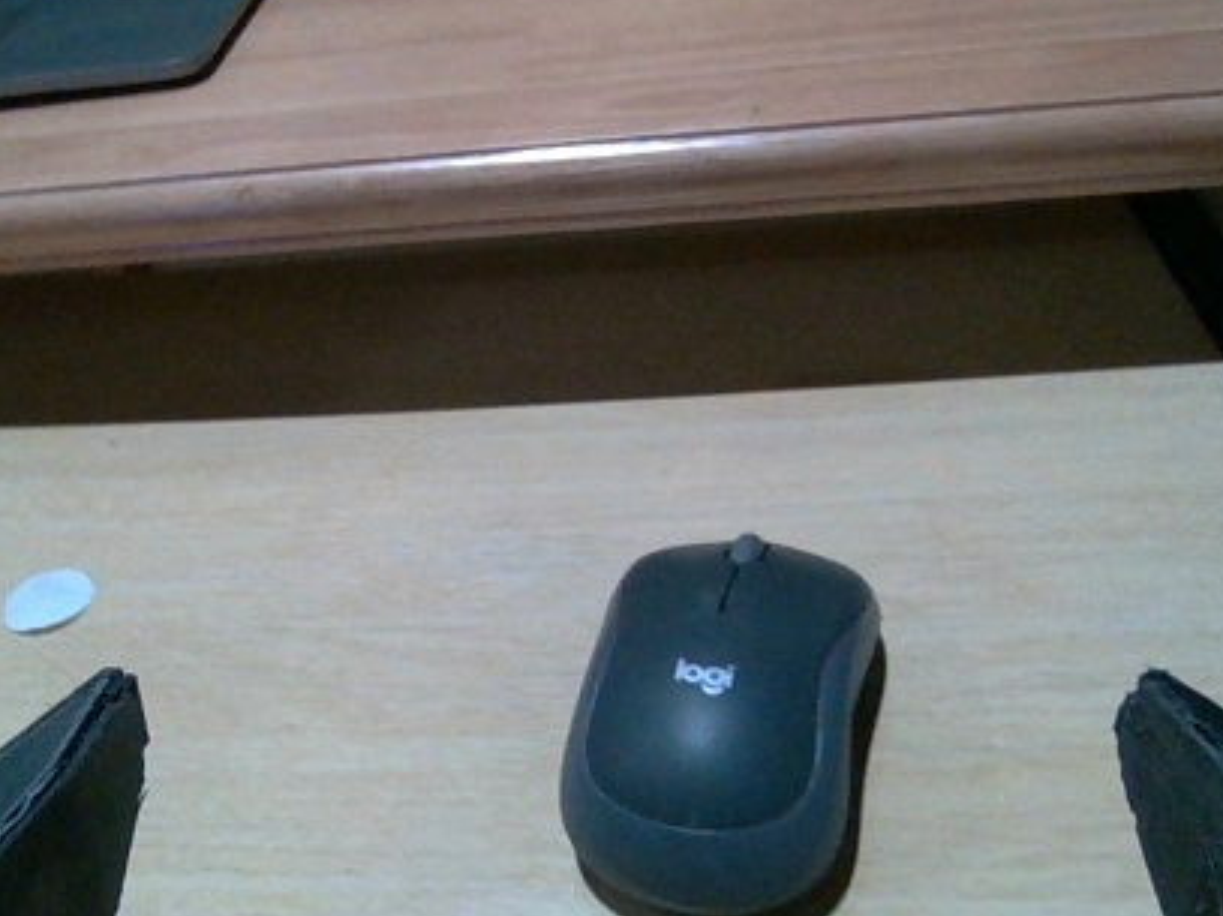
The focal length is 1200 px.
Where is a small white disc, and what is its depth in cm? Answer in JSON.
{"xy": [46, 599], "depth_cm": 33.0}
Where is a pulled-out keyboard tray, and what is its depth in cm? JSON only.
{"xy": [314, 557], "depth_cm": 32.8}
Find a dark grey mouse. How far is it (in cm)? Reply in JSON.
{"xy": [722, 716], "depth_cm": 22.3}
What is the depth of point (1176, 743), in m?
0.09
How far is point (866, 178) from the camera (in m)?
0.31
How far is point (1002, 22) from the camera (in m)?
0.35
